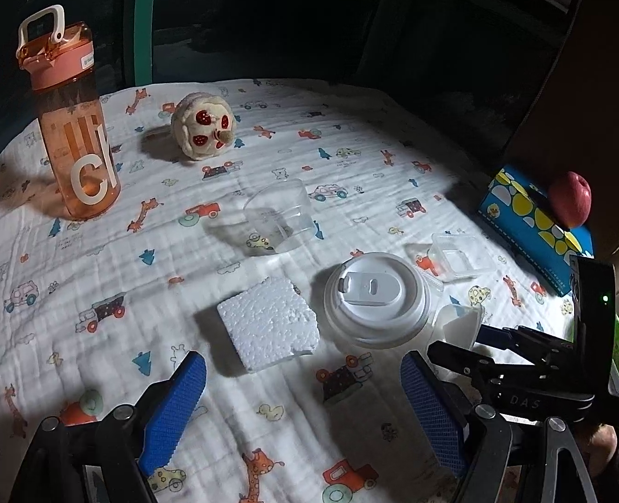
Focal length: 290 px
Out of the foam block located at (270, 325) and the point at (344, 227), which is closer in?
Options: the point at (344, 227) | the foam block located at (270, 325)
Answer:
the foam block located at (270, 325)
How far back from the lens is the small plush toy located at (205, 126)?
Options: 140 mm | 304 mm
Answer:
304 mm
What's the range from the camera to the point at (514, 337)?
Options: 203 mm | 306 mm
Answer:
203 mm
